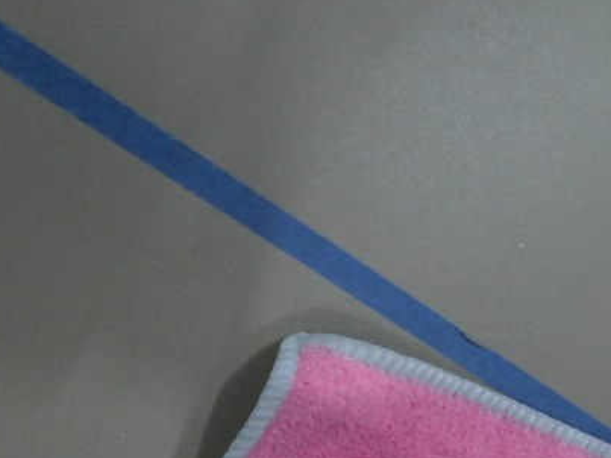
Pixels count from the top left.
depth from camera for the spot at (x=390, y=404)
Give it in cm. Its depth is about 21.0 cm.
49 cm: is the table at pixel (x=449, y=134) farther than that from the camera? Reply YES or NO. NO
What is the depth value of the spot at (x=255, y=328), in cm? The depth is 20.1 cm.
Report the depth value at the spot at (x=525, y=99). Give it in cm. Its depth is about 23.4 cm.
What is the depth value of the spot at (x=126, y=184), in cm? Looks like 18.7 cm.
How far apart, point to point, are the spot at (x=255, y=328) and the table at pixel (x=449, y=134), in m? approx 0.087 m
